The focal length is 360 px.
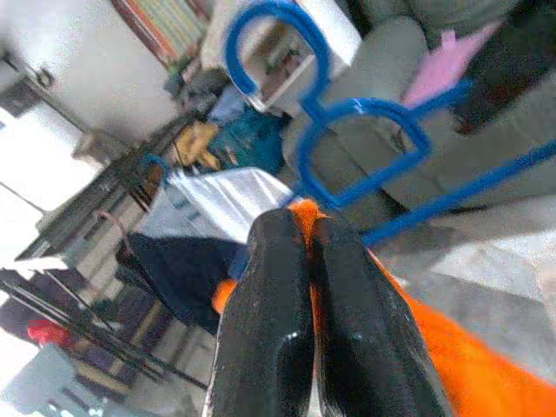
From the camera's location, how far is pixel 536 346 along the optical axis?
0.748 metres

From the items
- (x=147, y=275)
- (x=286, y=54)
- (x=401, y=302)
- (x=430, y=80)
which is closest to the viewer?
(x=401, y=302)

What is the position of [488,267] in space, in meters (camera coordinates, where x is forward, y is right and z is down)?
(0.934, 0.564, 0.159)

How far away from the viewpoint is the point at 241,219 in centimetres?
80.9

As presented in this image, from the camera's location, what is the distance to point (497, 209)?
1.038 meters

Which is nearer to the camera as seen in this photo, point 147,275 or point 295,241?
point 295,241

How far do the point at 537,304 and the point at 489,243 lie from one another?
8.52 inches

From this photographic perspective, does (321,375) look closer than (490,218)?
Yes

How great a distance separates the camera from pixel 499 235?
974 millimetres

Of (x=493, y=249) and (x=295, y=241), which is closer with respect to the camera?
(x=295, y=241)

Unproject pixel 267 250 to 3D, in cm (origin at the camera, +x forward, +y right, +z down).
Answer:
(7.1, -0.3, 0.9)

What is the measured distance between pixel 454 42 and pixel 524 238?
0.595 metres

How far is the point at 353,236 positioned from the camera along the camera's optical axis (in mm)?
80

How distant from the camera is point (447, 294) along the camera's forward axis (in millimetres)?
957

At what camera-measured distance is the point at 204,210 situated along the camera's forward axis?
2.624ft

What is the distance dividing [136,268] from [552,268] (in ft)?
3.182

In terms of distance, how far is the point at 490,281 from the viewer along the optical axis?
2.958 feet

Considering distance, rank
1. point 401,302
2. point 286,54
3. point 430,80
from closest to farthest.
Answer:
point 401,302
point 430,80
point 286,54

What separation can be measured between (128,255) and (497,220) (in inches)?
39.44

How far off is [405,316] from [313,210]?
4.4cm

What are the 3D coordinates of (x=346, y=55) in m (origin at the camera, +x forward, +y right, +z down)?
(1.157, 0.222, -0.510)

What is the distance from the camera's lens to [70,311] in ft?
3.781

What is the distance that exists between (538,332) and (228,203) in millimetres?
746
